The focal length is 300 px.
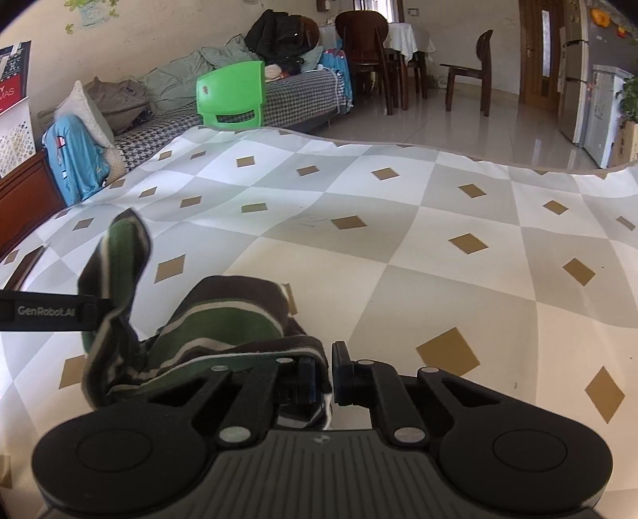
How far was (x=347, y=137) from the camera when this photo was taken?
61.83 inches

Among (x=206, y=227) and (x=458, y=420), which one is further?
(x=206, y=227)

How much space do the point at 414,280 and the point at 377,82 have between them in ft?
10.928

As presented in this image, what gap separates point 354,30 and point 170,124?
61.82 inches

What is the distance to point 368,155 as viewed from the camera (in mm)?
633

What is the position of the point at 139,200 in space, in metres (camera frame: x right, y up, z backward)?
(-0.425, 0.180, -0.586)

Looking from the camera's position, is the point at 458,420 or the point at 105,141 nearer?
the point at 458,420

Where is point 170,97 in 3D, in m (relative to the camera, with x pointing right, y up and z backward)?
(-0.748, 0.893, -1.136)

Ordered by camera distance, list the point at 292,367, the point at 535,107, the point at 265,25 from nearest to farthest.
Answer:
1. the point at 292,367
2. the point at 265,25
3. the point at 535,107

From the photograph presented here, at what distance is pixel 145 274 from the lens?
14.03 inches

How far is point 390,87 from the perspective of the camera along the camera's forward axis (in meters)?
2.008

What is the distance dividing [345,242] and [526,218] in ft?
1.018

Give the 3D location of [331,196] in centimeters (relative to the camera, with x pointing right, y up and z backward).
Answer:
(1.8, 14.1, -50.4)

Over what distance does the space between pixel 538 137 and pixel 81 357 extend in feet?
8.875

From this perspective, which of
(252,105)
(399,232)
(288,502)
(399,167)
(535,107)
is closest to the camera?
(288,502)

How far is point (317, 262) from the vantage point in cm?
33.2

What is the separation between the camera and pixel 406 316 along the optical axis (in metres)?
0.260

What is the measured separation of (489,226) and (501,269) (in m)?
0.115

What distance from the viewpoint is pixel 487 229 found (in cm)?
38.1

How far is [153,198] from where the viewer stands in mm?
589

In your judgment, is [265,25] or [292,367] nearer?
[292,367]

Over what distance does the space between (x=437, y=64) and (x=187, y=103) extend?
108.60 inches

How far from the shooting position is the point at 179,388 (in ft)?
0.245
